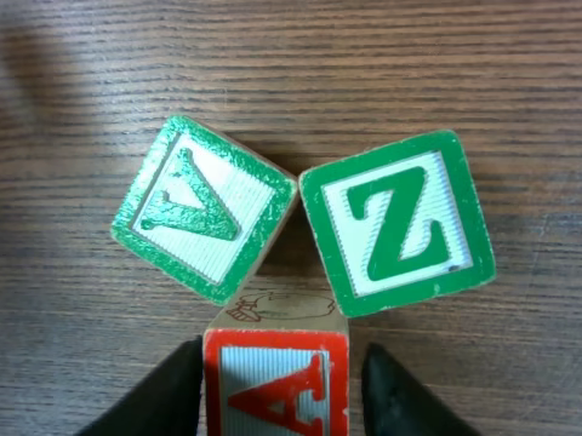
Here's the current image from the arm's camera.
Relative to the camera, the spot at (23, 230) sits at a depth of 12 centimeters.
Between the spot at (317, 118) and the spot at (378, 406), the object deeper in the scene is the spot at (317, 118).
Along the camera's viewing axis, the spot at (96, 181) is 11 centimeters out.
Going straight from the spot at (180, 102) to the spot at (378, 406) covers 9 centimeters.
